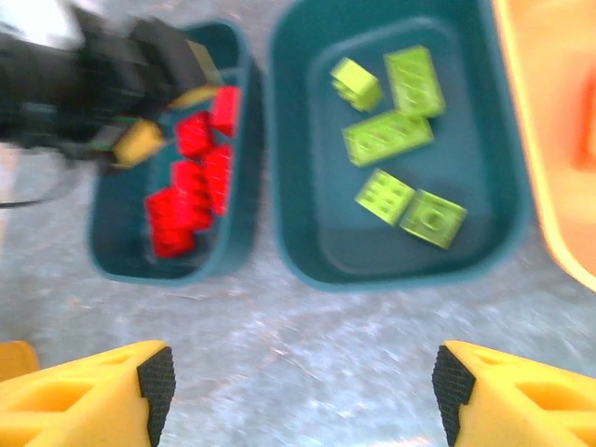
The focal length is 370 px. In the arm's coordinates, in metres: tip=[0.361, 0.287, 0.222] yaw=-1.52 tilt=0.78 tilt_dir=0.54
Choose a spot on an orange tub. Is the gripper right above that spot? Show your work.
Orange tub: at (547, 34)
Going straight down, the gripper lands at: (415, 320)
Gap right in the image: about 0.110 m
Gap up in the image: about 0.210 m
Image right, in the arm's axes = (cos(yaw), sin(yaw)) = (cos(-1.52), sin(-1.52)) = (0.051, -0.999)
Image up, in the arm's axes = (-sin(yaw), cos(yaw)) = (0.999, 0.051)
Move = gap right * image right + gap up * image up = 0.110 * (0.051, -0.999) + 0.210 * (0.999, 0.051) = (0.215, -0.099) m
Target = tip + move = (0.361, 0.287) + (0.215, -0.099) = (0.576, 0.188) m
Length of the move = sqrt(0.215^2 + (-0.099)^2) = 0.237 m
Lined up (within 0.02 m)? 0.237 >= 0.02, so no
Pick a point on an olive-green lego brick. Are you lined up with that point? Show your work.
Olive-green lego brick: at (433, 219)
Going straight down, the gripper lands at: (415, 320)
Gap right in the image: about 0.021 m
Gap up in the image: about 0.072 m
Image right, in the arm's axes = (cos(yaw), sin(yaw)) = (cos(-1.52), sin(-1.52)) = (0.051, -0.999)
Image up, in the arm's axes = (-sin(yaw), cos(yaw)) = (0.999, 0.051)
Move = gap right * image right + gap up * image up = 0.021 * (0.051, -0.999) + 0.072 * (0.999, 0.051) = (0.073, -0.017) m
Target = tip + move = (0.361, 0.287) + (0.073, -0.017) = (0.434, 0.270) m
Length of the move = sqrt(0.073^2 + (-0.017)^2) = 0.075 m
Lined up (within 0.02 m)? 0.075 >= 0.02, so no
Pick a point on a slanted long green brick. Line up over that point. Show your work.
Slanted long green brick: at (358, 88)
Going straight down, the gripper lands at: (415, 320)
Gap right in the image: about -0.028 m
Gap up in the image: about 0.183 m
Image right, in the arm's axes = (cos(yaw), sin(yaw)) = (cos(-1.52), sin(-1.52)) = (0.051, -0.999)
Image up, in the arm's axes = (-sin(yaw), cos(yaw)) = (0.999, 0.051)
Move = gap right * image right + gap up * image up = -0.028 * (0.051, -0.999) + 0.183 * (0.999, 0.051) = (0.181, 0.037) m
Target = tip + move = (0.361, 0.287) + (0.181, 0.037) = (0.542, 0.324) m
Length of the move = sqrt(0.181^2 + 0.037^2) = 0.185 m
Lined up before the move (within 0.02 m)? 0.185 >= 0.02, so no
